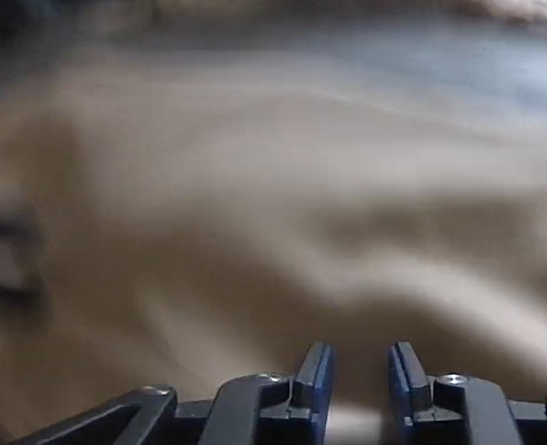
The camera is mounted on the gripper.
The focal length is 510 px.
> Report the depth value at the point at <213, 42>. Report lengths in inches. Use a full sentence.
The camera sees the point at <213, 42> at a depth of 22.3 inches.
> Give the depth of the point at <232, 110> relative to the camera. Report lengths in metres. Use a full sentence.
The point at <232, 110> appears at a camera distance of 0.279 metres.
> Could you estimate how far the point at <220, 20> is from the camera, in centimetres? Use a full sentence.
Looking through the camera, the point at <220, 20> is about 64.9 centimetres away.
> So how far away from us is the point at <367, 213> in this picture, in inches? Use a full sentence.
The point at <367, 213> appears at a camera distance of 8.1 inches.
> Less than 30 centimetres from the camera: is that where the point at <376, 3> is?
no
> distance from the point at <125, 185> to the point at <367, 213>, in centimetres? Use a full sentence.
The actual distance between the point at <125, 185> and the point at <367, 213> is close to 11.0 centimetres.
